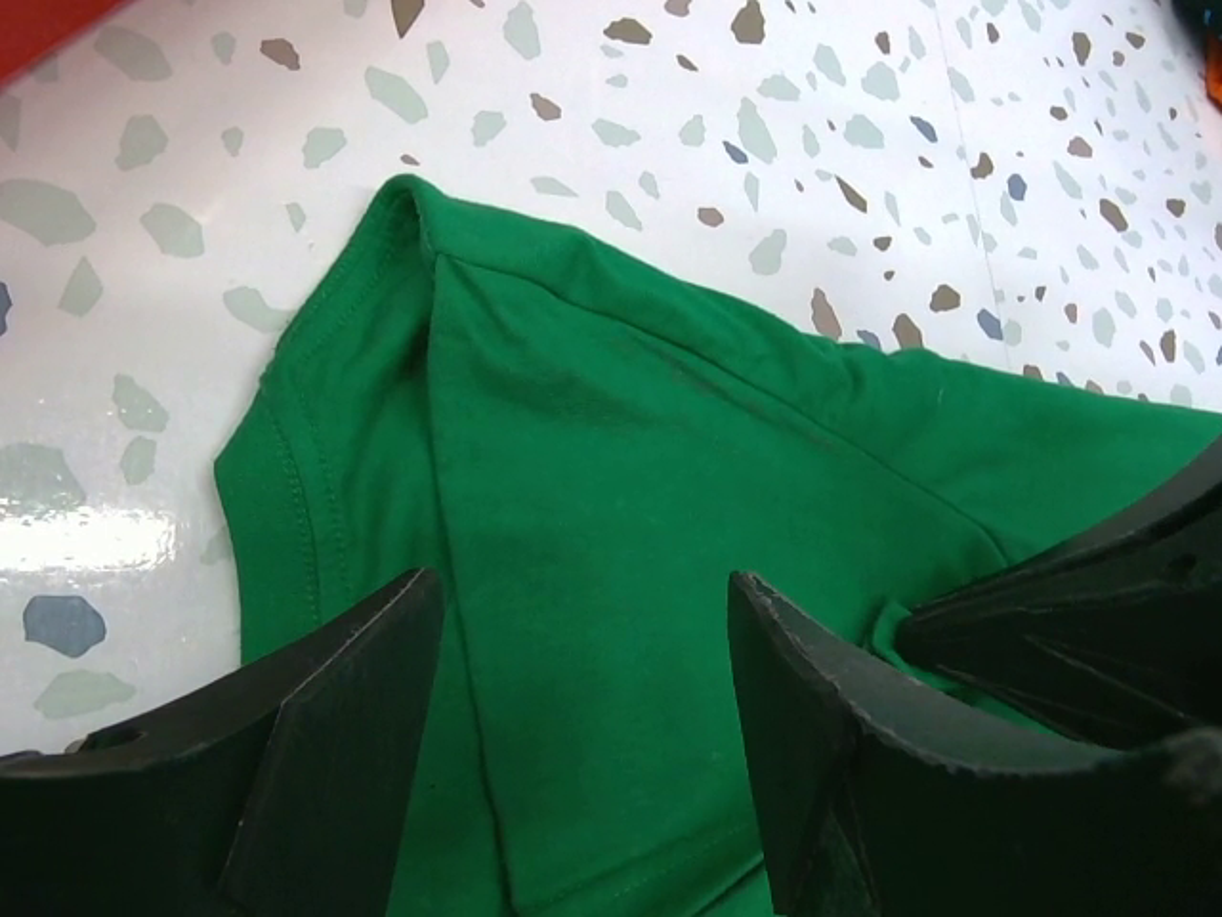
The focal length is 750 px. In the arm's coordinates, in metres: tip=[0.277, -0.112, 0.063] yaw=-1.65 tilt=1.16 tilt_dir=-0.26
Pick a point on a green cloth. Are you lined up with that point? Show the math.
Green cloth: pixel (503, 405)
Spot straight below the gripper: (516, 608)
Offset right in the picture: about -0.008 m
Offset up in the picture: about 0.052 m
Picture right, in the arm's axes = (cos(yaw), sin(yaw)) = (cos(-1.65), sin(-1.65)) = (-0.079, -0.997)
Picture up, in the arm's axes = (-sin(yaw), cos(yaw)) = (0.997, -0.079)
Move = offset right * picture right + offset up * picture up = -0.008 * (-0.079, -0.997) + 0.052 * (0.997, -0.079) = (0.052, 0.004) m
Target = tip + move = (0.277, -0.112) + (0.052, 0.004) = (0.329, -0.108) m
Distance to move = sqrt(0.052^2 + 0.004^2) = 0.052 m
Lined up (within 0.02 m)? 0.052 >= 0.02, so no
